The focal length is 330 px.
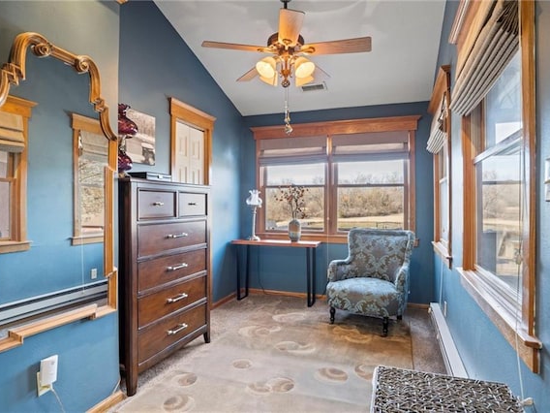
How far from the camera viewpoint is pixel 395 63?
3.62 metres

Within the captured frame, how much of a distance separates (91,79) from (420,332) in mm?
3516

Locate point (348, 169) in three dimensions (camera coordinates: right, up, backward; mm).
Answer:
(989, 504, -4513)

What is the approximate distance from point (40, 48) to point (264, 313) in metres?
3.20

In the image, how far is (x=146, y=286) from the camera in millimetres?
2340

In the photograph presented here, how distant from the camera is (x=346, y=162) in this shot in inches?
178

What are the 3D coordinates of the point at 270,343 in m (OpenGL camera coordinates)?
(-0.04, -1.25, -3.02)

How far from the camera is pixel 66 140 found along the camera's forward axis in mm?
1872

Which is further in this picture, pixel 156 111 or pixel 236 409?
pixel 156 111

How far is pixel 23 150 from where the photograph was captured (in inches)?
65.2

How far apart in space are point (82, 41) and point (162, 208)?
3.81ft

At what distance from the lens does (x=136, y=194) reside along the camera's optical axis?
2.25 m

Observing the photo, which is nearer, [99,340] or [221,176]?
[99,340]

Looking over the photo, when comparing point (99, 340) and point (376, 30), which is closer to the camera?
point (99, 340)

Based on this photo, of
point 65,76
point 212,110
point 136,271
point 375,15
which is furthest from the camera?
point 212,110

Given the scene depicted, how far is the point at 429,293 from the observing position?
13.5 ft

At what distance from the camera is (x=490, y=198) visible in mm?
1873

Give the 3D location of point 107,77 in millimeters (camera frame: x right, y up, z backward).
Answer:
(-1050, 812, -2083)

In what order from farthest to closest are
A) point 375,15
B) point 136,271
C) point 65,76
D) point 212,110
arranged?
point 212,110 → point 375,15 → point 136,271 → point 65,76

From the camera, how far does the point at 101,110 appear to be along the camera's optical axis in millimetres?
2030

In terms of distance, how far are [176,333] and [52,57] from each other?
2.03 meters

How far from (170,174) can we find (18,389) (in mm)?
2218

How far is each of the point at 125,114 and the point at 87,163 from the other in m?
0.84
